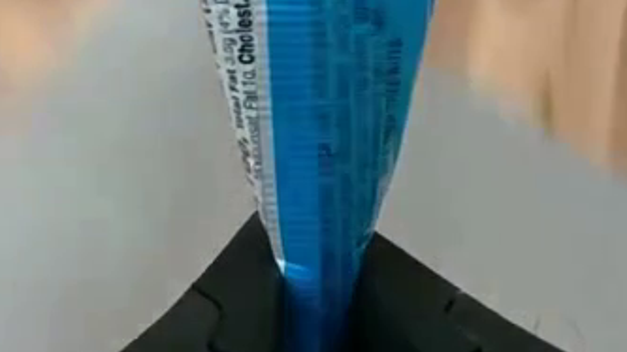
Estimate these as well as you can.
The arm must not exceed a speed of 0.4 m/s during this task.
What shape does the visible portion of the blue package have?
Elongated, tapering towards the bottom
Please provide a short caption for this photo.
Blue printed wrapper between black gripper fingers
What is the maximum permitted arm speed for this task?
0.4 m/s
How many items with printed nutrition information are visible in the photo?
There is one such item visible.
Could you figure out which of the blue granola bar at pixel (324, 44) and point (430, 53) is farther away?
point (430, 53)
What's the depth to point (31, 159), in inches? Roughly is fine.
11
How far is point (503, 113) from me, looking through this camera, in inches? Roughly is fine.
13
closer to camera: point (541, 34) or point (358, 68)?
point (358, 68)
